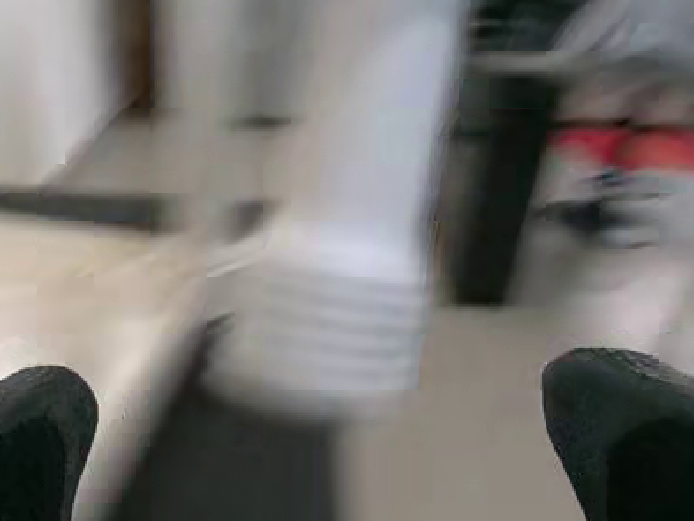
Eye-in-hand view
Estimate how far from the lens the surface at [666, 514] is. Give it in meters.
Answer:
Approximately 0.076 m.
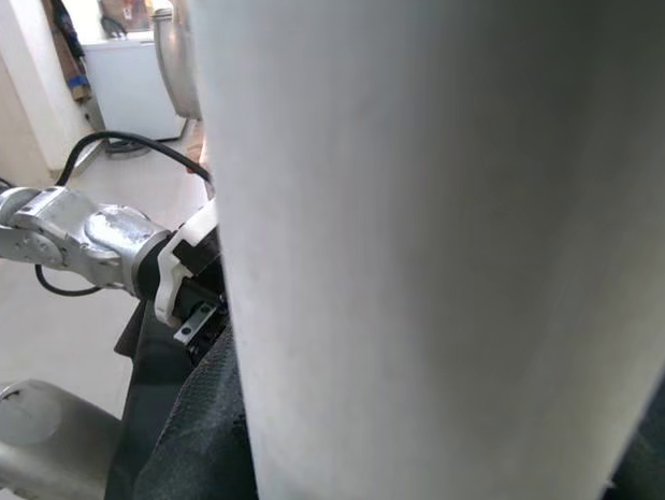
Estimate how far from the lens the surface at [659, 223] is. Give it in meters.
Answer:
Approximately 0.043 m.
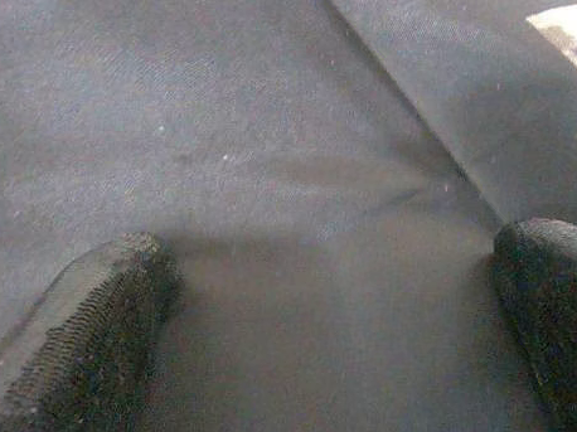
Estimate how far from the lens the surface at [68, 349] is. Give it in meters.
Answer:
Approximately 0.065 m.
